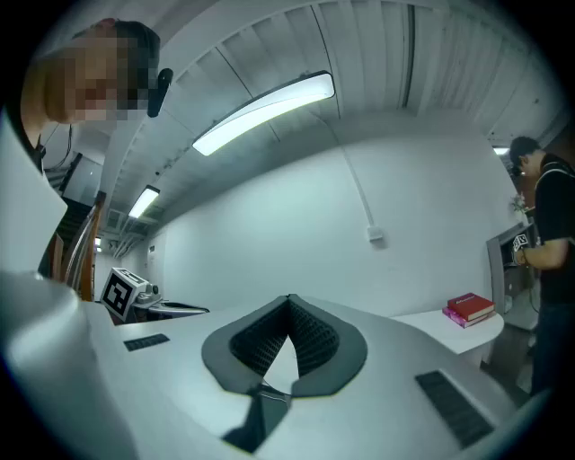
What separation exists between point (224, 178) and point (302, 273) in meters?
1.53

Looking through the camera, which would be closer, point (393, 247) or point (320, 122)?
point (393, 247)

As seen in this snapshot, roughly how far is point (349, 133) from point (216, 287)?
2.08m

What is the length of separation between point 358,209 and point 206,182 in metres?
2.02

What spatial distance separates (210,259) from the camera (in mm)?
1404

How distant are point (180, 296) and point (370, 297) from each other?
2.30 m

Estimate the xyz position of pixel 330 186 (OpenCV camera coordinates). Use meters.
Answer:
(0.356, -0.346, 1.052)

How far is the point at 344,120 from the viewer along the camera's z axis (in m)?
1.14

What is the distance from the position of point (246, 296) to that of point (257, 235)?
56.9cm

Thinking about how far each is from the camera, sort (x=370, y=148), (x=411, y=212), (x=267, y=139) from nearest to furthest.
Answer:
(x=411, y=212)
(x=370, y=148)
(x=267, y=139)

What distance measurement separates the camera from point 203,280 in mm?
1389

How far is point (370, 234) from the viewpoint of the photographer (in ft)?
2.69

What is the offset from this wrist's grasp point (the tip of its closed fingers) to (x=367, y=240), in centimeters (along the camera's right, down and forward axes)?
(56.5, 2.8, 75.2)

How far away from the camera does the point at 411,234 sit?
0.74 meters

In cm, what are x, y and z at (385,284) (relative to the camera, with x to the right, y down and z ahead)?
(65.6, 36.9, 74.1)

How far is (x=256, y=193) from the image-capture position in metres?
1.34

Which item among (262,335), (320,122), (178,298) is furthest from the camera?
(178,298)

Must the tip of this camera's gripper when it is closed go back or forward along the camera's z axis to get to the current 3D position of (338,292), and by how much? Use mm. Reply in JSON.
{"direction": "forward", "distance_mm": 749}

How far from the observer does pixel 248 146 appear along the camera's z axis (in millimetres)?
1419

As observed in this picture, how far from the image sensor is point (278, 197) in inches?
48.25

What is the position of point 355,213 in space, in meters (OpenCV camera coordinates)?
(0.505, -0.113, 0.930)

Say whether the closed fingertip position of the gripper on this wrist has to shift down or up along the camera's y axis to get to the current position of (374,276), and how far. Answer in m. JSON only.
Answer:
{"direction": "down", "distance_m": 0.266}

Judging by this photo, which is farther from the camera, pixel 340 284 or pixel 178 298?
pixel 178 298

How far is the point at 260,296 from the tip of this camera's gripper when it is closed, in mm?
1124

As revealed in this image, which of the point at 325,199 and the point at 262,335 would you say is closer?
the point at 262,335

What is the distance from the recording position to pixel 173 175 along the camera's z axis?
155.0cm

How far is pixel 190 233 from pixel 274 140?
5.417 ft
